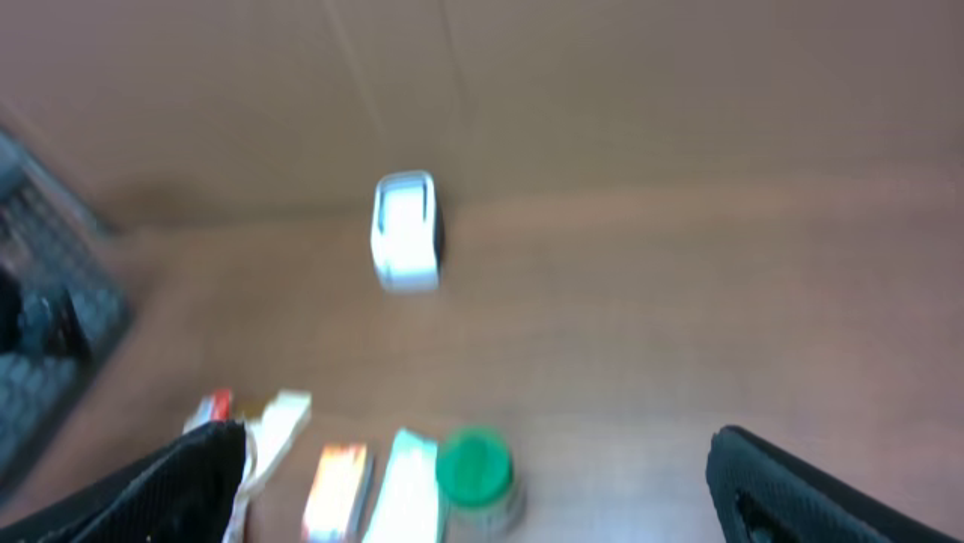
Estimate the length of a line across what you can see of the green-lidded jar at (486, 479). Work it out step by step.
Real size: about 6.3 cm
Edges: (442, 493), (515, 471)
Size in the image = sqrt((515 - 442)^2 + (493 - 471)^2) = 76 px
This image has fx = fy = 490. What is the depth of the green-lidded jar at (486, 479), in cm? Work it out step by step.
Distance from the camera = focal length * real size / size in the image = 490 * 6.3 / 76 = 40.6 cm
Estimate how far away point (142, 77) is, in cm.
72.6
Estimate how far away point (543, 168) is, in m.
0.72
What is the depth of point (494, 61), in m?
0.62
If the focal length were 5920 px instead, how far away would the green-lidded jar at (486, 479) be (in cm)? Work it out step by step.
Distance from the camera = focal length * real size / size in the image = 5920 * 6.3 / 76 = 490.7 cm
